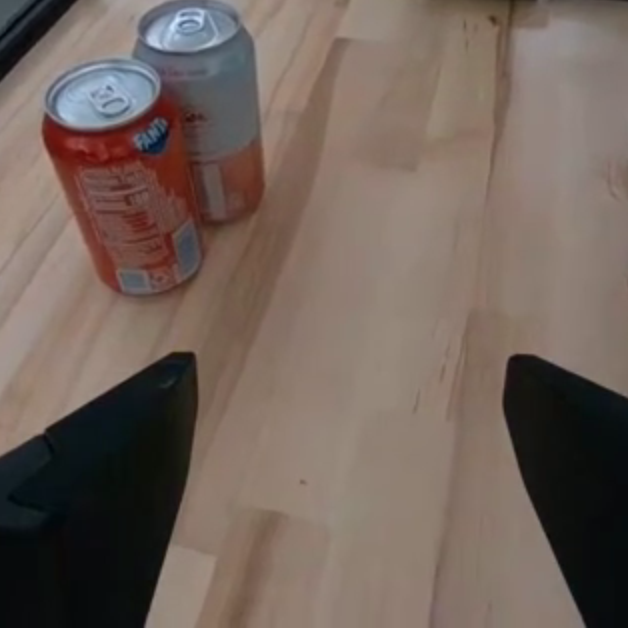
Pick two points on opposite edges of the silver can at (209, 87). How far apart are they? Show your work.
Real span ≈ 12.5 cm
Edges: (173, 1), (258, 200)
Span in pixels = √((258 − 173)² + (200 − 1)²) = 216 px
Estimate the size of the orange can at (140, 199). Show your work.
Real span ≈ 12.4 cm
Edges: (85, 64), (175, 284)
Span in pixels = √((175 − 85)² + (284 − 64)²) = 238 px
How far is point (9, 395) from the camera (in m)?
0.338
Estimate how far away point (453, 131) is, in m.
0.465
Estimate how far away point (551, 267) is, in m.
0.385
